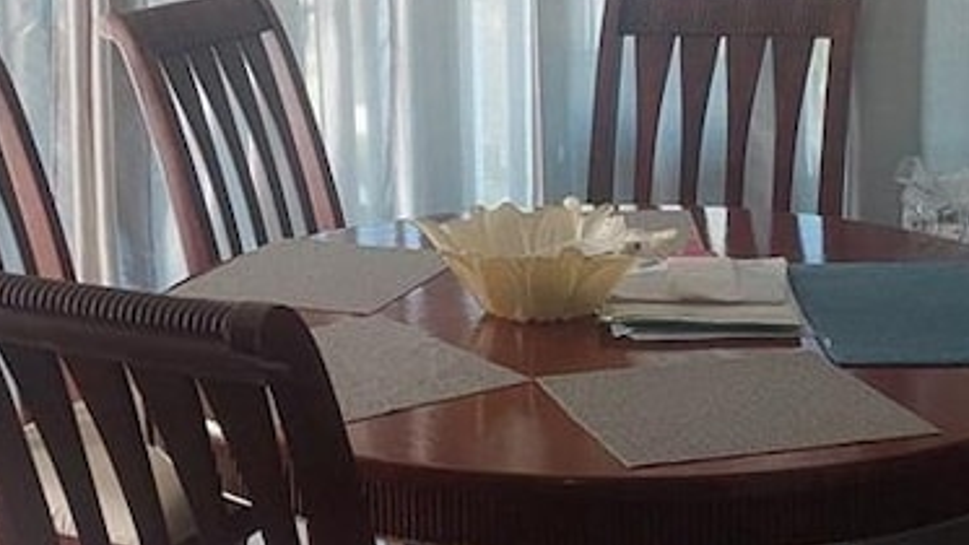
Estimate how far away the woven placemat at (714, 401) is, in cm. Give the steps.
Endpoints: (543, 382), (930, 431)
Actual span ≈ 38.5 cm
Span in pixels = √((930 - 543)² + (431 - 382)²) = 390 px
Focal length ≈ 1980 px
Distance from the camera = focal length · actual span / span in pixels = 1980 · 38.5 / 390 = 195.5 cm
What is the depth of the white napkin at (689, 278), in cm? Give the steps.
Endpoints: (616, 284), (788, 287)
Actual span ≈ 20.7 cm
Span in pixels = √((788 - 616)² + (287 - 284)²) = 172 px
Distance from the camera = focal length · actual span / span in pixels = 1980 · 20.7 / 172 = 238.3 cm
